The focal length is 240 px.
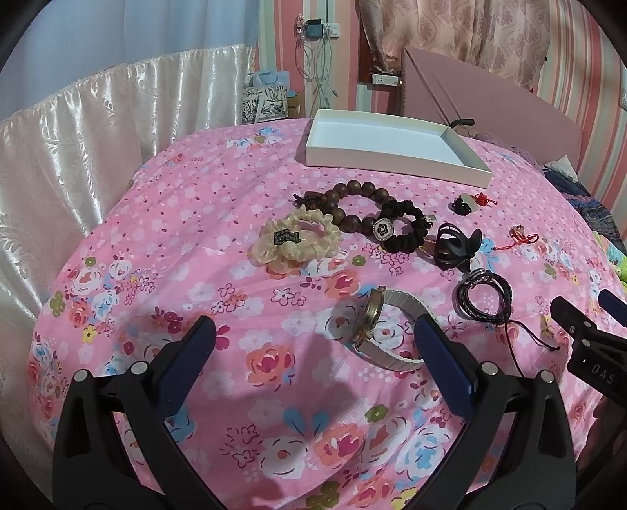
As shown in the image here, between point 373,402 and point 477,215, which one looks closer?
point 373,402

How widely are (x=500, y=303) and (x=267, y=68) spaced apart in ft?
4.609

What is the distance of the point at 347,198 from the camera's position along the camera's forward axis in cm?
30.9

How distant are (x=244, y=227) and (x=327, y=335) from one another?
0.152 metres

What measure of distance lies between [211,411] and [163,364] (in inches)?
4.21

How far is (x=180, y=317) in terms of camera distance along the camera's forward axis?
0.188 meters

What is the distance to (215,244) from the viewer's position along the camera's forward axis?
24.0 cm

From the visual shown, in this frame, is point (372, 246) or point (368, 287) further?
point (372, 246)

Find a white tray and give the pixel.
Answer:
[396, 151]

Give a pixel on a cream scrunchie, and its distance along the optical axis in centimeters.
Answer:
(297, 241), 23.4 centimeters

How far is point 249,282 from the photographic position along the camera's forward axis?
0.219 meters

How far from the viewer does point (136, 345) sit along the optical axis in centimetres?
15.6

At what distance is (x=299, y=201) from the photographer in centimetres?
28.8

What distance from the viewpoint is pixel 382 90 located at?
3.694 feet

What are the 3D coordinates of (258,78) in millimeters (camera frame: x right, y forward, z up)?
(-283, 1001, 884)

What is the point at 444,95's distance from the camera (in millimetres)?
1000

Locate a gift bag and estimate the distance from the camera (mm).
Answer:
[264, 102], 815 mm

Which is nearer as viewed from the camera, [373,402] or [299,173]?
[373,402]

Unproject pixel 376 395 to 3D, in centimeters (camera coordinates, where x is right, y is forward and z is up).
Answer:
(4.5, 14.7, -10.4)

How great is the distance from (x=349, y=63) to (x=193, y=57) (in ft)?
3.030
